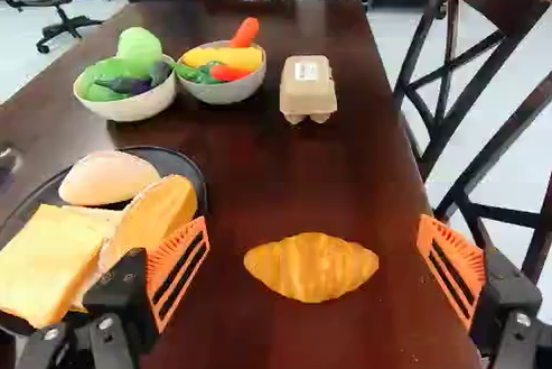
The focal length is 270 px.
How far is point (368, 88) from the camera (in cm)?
55.9
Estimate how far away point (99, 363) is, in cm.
8.9
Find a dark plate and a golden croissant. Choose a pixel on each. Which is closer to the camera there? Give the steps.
Dark plate: at (169, 163), depth: about 40.8 cm
Golden croissant: at (308, 267), depth: about 26.8 cm
Compare the depths: 26.8 < 40.8
Closer: golden croissant
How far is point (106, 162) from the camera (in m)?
0.343
